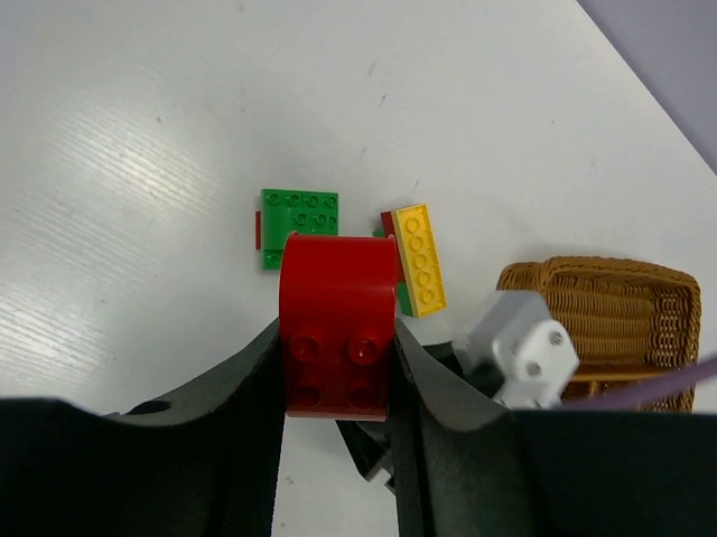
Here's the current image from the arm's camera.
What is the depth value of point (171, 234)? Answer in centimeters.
34 cm.
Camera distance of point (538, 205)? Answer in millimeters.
503 mm.
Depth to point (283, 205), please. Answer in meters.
0.34 m.
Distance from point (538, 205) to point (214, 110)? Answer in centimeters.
36 cm.
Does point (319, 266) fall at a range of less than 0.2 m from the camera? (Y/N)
Y.
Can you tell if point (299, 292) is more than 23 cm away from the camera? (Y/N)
N.
